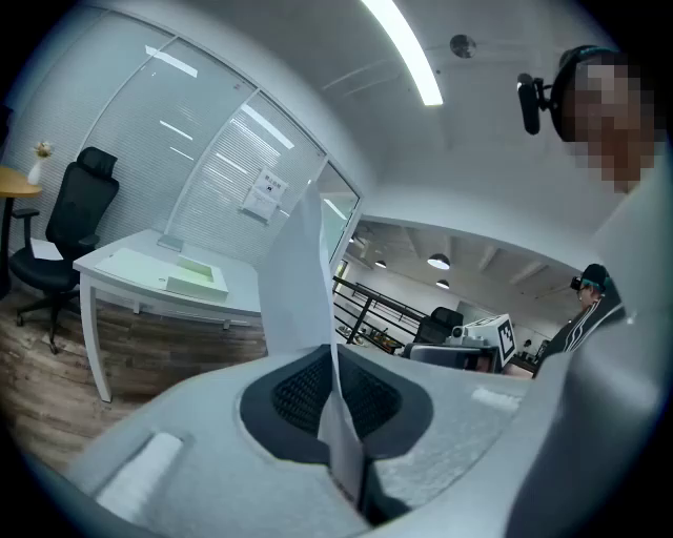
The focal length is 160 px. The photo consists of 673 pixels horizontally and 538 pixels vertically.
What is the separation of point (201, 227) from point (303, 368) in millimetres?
1680

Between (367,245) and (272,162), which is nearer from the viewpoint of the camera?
(272,162)

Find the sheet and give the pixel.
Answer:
[299, 283]

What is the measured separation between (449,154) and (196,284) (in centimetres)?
351.3

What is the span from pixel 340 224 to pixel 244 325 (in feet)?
6.594

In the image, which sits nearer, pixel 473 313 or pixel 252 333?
pixel 252 333

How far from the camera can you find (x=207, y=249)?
4.163 feet

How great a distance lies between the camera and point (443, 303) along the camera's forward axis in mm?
5108

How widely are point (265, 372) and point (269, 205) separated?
1808 mm

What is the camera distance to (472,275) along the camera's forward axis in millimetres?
4588

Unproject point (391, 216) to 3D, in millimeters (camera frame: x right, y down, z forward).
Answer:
(888, -790, 2347)

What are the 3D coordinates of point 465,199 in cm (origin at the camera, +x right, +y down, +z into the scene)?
(184.0, -96.6, 177.2)

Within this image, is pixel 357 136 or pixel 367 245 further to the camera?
pixel 367 245

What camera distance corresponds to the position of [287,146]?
1.491m

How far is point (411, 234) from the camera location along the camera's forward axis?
14.963ft

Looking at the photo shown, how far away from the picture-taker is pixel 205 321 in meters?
1.431

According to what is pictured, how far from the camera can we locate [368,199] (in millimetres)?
2671

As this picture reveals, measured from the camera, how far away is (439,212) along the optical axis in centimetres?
195.4
